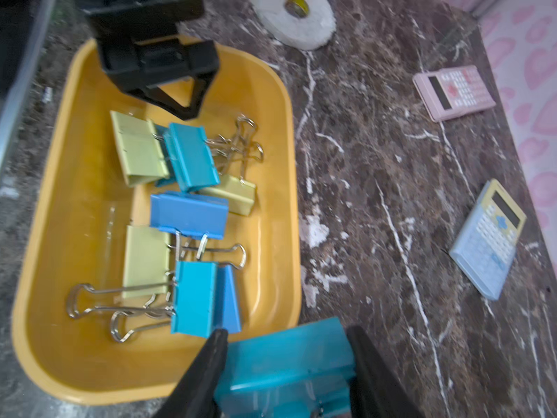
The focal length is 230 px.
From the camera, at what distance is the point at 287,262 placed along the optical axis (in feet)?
0.608

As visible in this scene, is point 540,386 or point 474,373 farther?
point 540,386

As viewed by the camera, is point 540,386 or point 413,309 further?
point 540,386

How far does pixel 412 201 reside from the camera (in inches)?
12.51

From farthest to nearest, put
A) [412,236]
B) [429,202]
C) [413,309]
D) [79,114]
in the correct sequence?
[429,202], [412,236], [413,309], [79,114]

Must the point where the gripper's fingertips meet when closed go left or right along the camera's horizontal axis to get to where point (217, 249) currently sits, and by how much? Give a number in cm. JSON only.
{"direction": "left", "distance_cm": 5.8}

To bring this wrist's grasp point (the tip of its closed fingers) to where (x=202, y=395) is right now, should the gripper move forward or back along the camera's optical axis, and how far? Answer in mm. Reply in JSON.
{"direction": "back", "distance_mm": 29}

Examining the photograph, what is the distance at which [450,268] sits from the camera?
0.308 metres

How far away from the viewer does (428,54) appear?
0.421m

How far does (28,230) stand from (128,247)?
83 mm

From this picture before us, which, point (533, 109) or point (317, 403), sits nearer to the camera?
point (317, 403)

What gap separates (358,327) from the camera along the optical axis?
9.0 centimetres

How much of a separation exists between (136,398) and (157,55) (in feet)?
0.609

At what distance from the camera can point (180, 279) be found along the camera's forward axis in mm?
183

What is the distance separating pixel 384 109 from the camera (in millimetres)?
347

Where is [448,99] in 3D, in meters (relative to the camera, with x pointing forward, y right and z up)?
(0.379, 0.279, 0.167)

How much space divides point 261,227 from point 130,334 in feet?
0.439

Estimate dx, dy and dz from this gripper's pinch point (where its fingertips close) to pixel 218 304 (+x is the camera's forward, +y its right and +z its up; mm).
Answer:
(102, -52, -24)

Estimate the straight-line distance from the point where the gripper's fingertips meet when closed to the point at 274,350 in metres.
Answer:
0.009

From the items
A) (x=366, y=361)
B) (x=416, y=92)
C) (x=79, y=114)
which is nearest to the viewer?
(x=366, y=361)

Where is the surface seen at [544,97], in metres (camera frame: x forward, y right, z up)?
(0.426, 0.494, 0.193)

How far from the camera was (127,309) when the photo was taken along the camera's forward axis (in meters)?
0.179

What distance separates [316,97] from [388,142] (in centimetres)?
11.9

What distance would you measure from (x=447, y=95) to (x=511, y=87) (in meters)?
0.232

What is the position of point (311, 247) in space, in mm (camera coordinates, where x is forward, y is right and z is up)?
(256, 37, -40)

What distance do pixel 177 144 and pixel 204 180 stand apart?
0.110 feet

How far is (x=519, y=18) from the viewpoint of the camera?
1.542 ft
